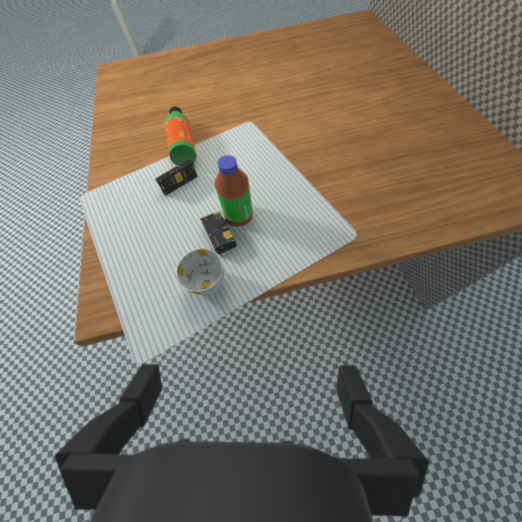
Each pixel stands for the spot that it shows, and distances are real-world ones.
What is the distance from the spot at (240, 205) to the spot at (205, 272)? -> 13.4 centimeters.
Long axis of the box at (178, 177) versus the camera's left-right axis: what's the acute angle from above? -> 39 deg.
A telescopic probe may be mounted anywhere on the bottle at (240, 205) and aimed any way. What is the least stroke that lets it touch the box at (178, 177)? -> 11.6 centimeters.
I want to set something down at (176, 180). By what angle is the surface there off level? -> 90 deg.
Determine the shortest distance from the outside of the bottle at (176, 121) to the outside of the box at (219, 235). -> 16.8 centimeters.
